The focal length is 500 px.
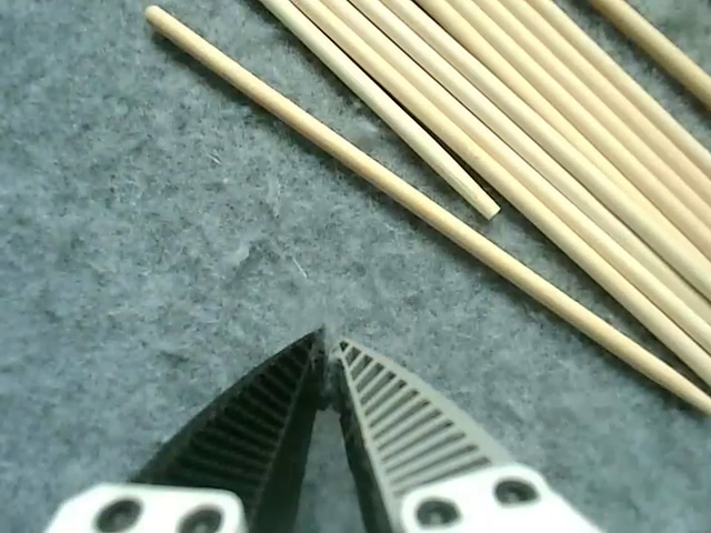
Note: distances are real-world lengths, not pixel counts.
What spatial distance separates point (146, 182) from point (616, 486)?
0.149m

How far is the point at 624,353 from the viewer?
0.129 meters

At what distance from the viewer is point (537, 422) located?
5.16 inches

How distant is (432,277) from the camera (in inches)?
5.33

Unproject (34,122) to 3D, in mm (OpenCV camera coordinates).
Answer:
(-91, -41, 142)

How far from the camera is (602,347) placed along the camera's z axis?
0.436 ft

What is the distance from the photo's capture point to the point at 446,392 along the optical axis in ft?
0.433

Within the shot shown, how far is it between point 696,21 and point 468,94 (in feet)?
0.233

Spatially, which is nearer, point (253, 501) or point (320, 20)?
point (253, 501)

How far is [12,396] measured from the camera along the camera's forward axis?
134 mm

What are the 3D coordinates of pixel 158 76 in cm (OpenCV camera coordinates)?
(-5.6, -5.4, 14.3)

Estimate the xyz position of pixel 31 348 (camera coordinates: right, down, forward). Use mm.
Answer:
(-87, 22, 136)

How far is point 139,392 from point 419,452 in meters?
0.083

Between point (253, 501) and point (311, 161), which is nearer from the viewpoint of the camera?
point (253, 501)

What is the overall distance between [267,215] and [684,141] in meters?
0.115

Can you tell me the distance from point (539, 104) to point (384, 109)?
42mm

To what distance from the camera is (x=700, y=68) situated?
0.462ft

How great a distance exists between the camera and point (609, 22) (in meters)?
0.143

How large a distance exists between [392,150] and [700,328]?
0.093 meters

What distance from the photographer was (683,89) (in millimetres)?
141

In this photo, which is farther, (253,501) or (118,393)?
(118,393)
